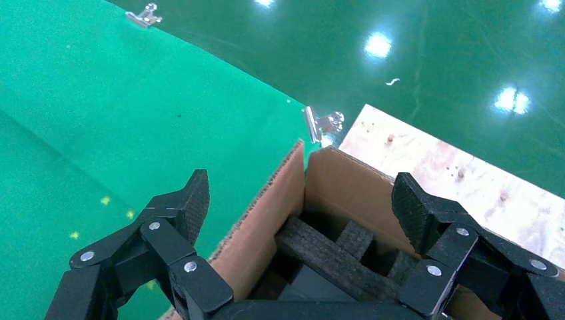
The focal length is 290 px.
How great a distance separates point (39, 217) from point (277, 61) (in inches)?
20.25

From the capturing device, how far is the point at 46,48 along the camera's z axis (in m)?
0.639

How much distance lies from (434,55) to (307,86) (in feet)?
0.818

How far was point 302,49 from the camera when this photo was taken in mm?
583

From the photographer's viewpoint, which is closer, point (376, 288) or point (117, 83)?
point (376, 288)

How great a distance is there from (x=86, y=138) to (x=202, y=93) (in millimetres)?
235

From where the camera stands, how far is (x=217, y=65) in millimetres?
582

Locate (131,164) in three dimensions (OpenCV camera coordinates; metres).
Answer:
(-0.276, 0.002, 0.523)

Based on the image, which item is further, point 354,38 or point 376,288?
point 354,38

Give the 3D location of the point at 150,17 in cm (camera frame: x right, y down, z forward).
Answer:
(-30.0, -32.6, 64.5)

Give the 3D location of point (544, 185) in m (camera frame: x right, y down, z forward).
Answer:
(0.414, 0.035, 0.459)

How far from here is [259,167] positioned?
19.79 inches

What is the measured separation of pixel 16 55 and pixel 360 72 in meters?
0.745

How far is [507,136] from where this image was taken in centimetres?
48.9

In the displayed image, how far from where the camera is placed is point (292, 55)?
0.580m

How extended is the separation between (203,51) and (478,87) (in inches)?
20.93

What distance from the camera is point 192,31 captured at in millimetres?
625

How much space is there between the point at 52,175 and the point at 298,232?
1.537 ft

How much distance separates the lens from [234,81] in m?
0.567

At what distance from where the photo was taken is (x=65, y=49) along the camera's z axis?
633mm

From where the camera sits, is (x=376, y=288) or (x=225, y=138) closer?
(x=376, y=288)
